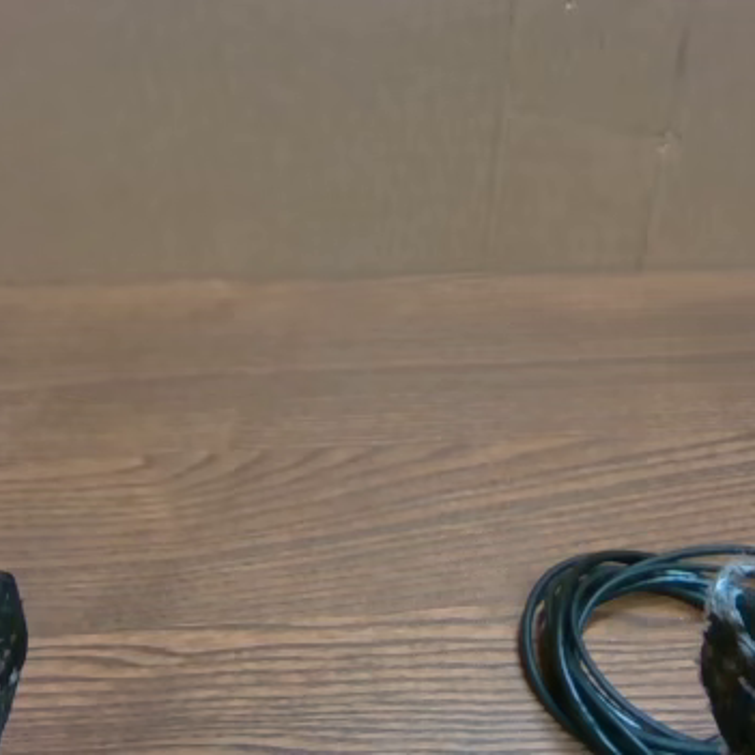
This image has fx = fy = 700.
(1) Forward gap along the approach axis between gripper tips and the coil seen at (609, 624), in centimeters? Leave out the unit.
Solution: 14.9
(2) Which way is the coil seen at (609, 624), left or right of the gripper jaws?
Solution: right
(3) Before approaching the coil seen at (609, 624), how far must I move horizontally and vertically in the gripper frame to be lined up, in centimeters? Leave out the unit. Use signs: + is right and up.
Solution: 10.1, -15.7
